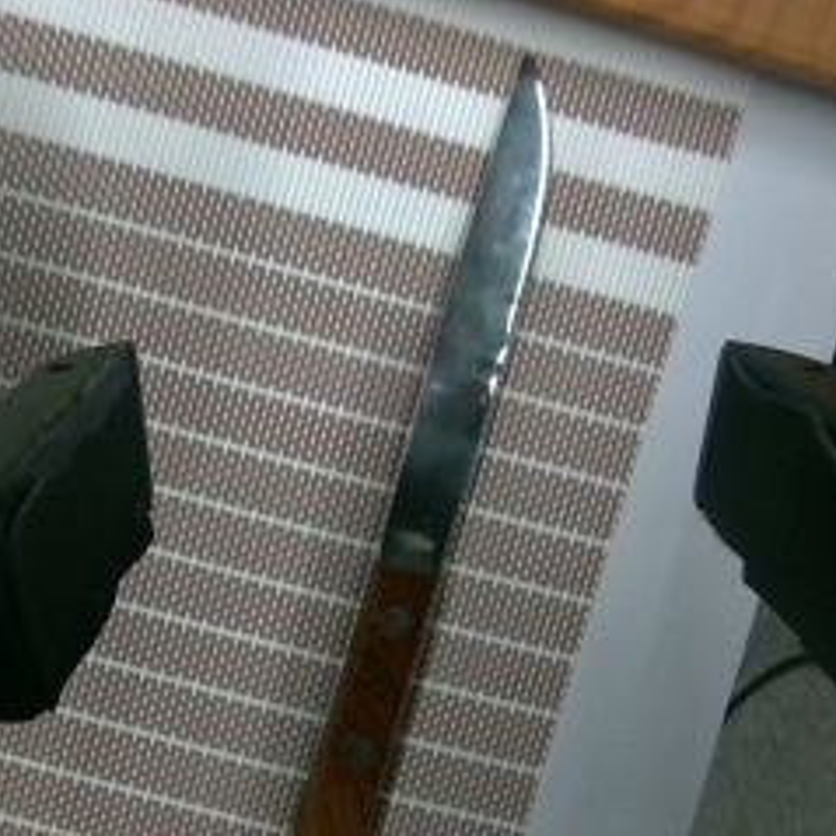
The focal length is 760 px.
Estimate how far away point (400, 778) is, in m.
0.163
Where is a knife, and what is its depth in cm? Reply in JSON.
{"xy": [452, 470], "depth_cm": 15.3}
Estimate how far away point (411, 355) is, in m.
0.158
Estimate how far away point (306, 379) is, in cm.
15.7
